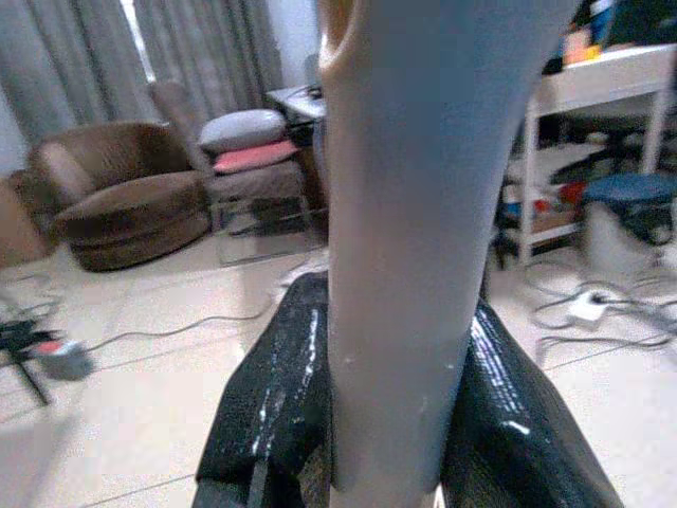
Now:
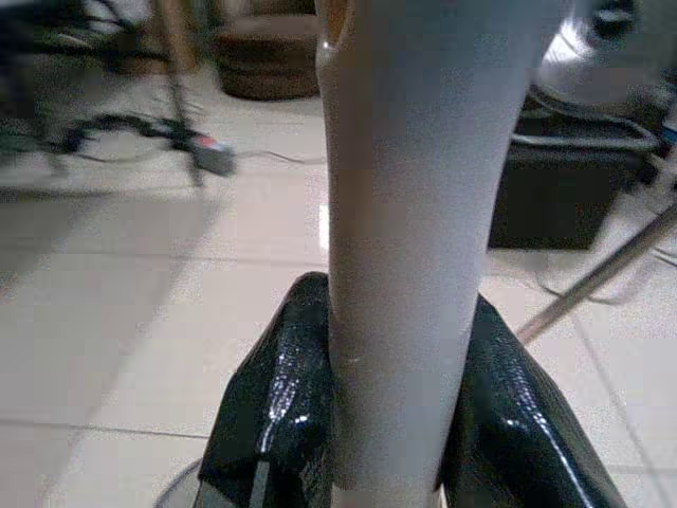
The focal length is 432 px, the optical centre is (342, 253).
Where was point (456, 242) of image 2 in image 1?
moved
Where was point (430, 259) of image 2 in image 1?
moved
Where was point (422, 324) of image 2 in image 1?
moved
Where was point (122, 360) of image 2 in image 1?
out of view
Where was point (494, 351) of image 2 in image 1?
on the gripper
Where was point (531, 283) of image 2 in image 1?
hidden
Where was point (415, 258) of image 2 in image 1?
moved
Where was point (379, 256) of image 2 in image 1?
moved
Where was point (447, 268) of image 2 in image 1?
moved
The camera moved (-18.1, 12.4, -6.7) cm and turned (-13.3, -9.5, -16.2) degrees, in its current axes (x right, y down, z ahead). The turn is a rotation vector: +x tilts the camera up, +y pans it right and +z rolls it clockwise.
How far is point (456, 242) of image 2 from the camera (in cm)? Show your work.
Same point in image 1: it moved, so can't triangulate
Depth ~ 5.4 cm
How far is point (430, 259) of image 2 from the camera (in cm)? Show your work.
Same point in image 1: it moved, so can't triangulate
Depth ~ 5.4 cm
